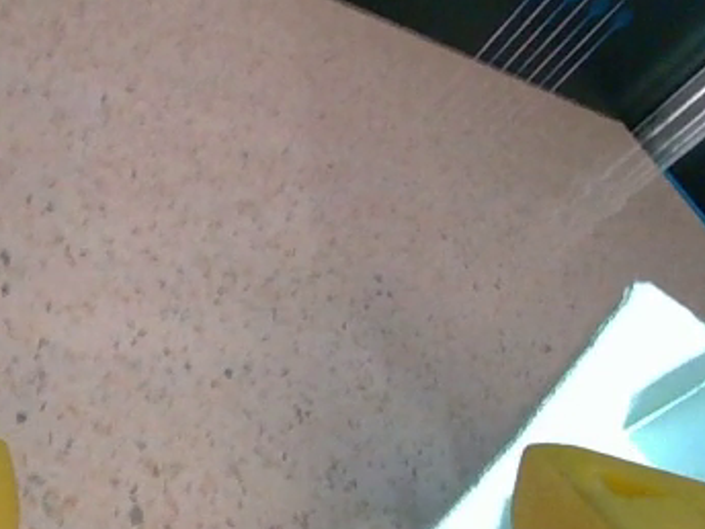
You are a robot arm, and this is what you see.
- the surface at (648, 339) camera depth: 23 cm
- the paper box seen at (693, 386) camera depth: 24 cm
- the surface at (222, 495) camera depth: 23 cm
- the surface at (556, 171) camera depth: 60 cm
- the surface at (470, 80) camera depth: 62 cm
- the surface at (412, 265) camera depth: 38 cm
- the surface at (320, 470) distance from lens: 26 cm
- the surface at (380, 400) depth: 30 cm
